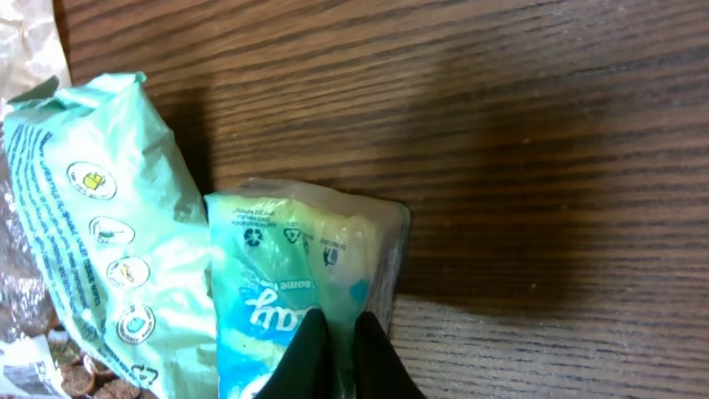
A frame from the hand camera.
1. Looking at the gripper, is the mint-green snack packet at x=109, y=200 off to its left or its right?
left
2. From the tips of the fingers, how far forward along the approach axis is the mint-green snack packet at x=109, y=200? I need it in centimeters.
2.0 centimeters
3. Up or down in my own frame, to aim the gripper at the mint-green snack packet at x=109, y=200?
up
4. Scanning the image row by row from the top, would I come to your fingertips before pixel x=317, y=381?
yes
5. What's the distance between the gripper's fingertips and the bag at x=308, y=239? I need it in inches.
1.1 inches
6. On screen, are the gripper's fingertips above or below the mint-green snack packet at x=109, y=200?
below
